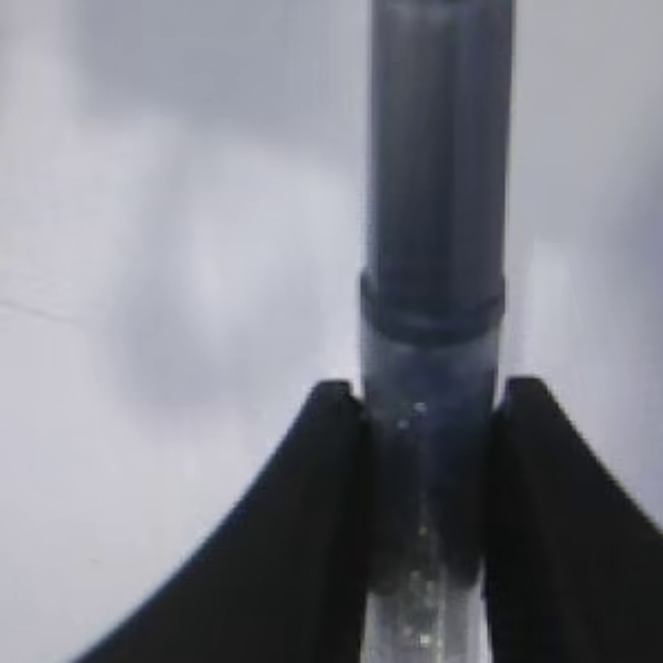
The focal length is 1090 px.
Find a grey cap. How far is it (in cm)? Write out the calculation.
Pixel: (437, 192)
Edge pixels: (369, 148), (505, 152)
Size in pixels = sqrt((505 - 369)^2 + (152 - 148)^2) = 136 px
True size ≈ 1.2 cm
Distance from the camera = focal length * true size / size in pixels = 1090 * 1.2 / 136 = 9.6 cm
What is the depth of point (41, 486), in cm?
18.5
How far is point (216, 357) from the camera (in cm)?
17.9
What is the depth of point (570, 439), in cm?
10.1
